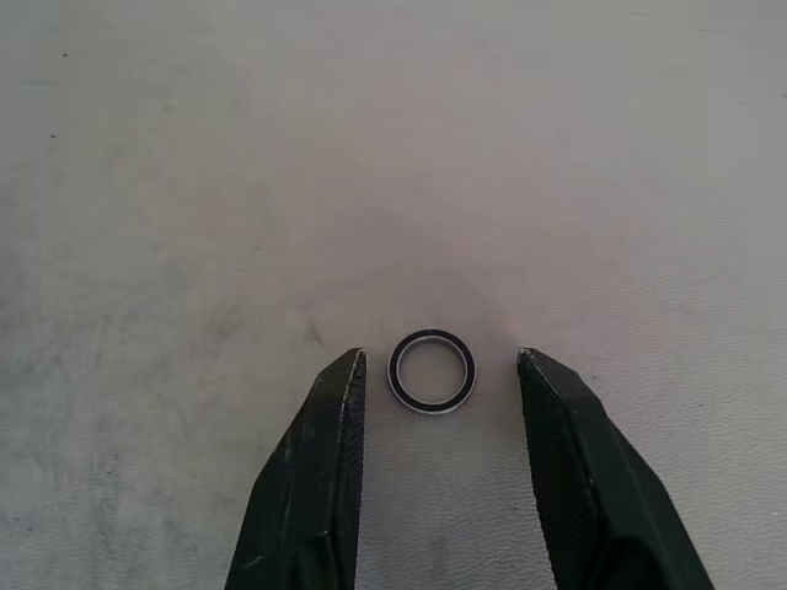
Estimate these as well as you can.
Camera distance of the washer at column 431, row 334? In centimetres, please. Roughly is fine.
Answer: Around 11 cm.
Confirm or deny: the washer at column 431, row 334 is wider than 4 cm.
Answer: No.
